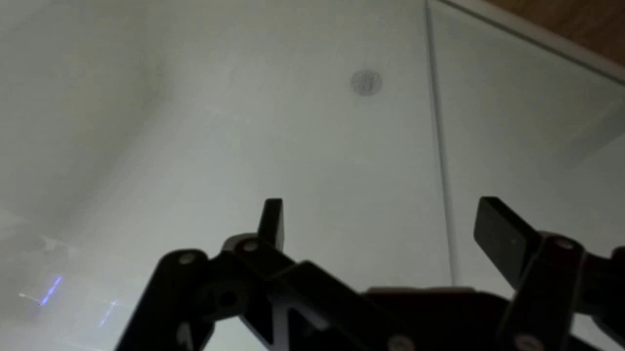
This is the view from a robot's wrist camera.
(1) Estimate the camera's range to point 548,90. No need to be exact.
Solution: Depth: 0.94 m.
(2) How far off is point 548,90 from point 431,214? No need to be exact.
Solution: Somewhere around 0.46 m.
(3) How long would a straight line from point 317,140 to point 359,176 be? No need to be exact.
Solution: I'd say 0.14 m.
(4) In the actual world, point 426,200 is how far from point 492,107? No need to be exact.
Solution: It's about 0.30 m.
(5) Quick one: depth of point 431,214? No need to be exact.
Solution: About 0.88 m.
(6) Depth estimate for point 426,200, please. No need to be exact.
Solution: The camera is 0.88 m from point 426,200.
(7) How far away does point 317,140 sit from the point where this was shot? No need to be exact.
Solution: It's about 0.91 m away.
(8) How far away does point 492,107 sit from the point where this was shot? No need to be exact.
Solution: It's about 0.92 m away.
